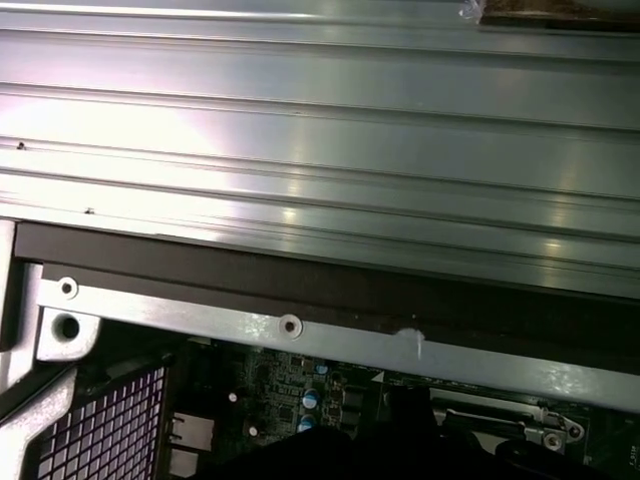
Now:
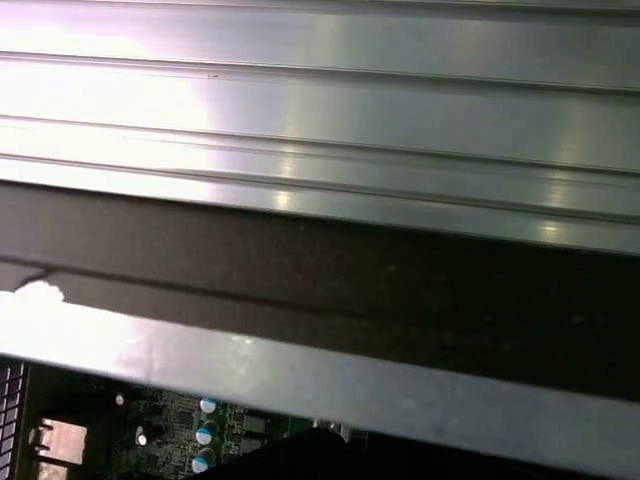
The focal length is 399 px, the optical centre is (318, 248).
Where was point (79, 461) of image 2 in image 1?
[209, 448]
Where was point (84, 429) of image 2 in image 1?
[212, 421]
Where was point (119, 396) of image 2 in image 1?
[232, 394]
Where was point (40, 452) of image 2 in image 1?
[173, 440]
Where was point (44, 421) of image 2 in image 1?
[176, 414]
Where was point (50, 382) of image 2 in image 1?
[177, 382]
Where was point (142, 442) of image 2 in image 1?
[253, 433]
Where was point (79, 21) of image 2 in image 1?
[177, 65]
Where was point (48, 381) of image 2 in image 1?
[176, 381]
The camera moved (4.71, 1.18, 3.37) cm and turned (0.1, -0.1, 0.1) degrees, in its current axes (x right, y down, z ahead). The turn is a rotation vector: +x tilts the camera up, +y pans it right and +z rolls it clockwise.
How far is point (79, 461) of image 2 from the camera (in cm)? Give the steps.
Same point in image 1: (209, 448)
Lens distortion: small
Without the rotation = (209, 448) rotated by (-0.1, 0.1, -0.1) degrees = (210, 449)
Shift in x = 210 - 79 = 131 px
Pixels from centre = 210 - 318 = -108 px
Depth = (focal length * move right - pixels from centre * move ahead) / shift = (399 * 4.71 - (-108) * 3.37) / 131 = (1879.29 - (-363.96)) / 131 = 2243.25 / 131 = 17.1 cm
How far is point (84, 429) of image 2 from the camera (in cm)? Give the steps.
Same point in image 1: (212, 421)
Lens distortion: small
Without the rotation = (212, 421) rotated by (-0.1, 0.1, -0.1) degrees = (213, 422)
Shift in x = 213 - 84 = 129 px
Pixels from centre = 213 - 318 = -105 px
Depth = (focal length * move right - pixels from centre * move ahead) / shift = (399 * 4.71 - (-105) * 3.37) / 129 = (1879.29 - (-353.85)) / 129 = 2233.14 / 129 = 17.3 cm
